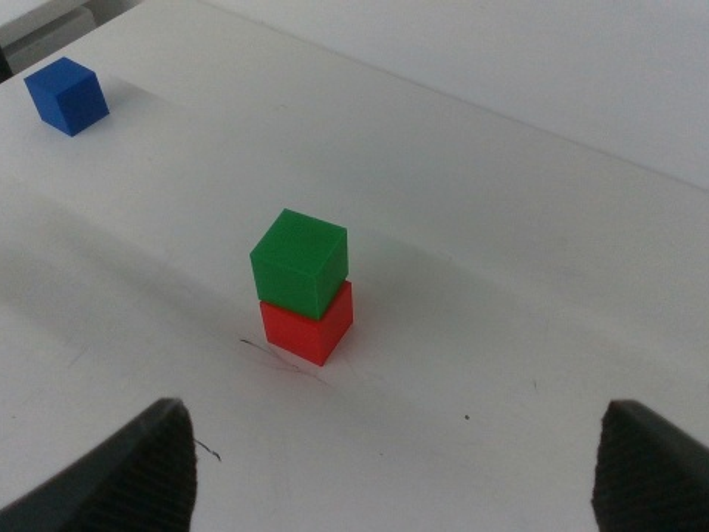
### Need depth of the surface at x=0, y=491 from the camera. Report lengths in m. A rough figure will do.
The surface at x=0, y=491 sits about 0.46 meters away.

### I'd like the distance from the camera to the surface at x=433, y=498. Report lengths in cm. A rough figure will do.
About 45 centimeters.

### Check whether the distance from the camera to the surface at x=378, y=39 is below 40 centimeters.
No

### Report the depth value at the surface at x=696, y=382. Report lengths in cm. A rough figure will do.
I'd say 51 centimeters.

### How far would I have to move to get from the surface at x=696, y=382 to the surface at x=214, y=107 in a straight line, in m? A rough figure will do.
It's about 0.52 meters.

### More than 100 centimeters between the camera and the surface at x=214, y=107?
No

